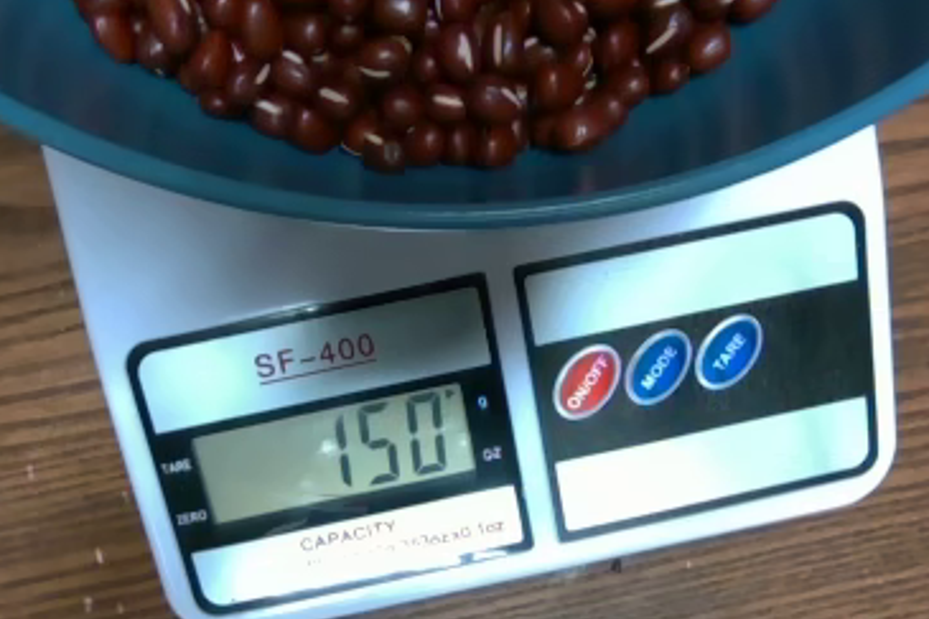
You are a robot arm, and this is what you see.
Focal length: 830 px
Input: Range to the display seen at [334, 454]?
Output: 16.1 centimetres.
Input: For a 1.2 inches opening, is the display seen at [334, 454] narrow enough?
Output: Yep.
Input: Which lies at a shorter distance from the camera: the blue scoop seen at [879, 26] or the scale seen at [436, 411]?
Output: The blue scoop.
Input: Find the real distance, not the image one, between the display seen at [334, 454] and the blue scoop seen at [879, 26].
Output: 11.1 centimetres.
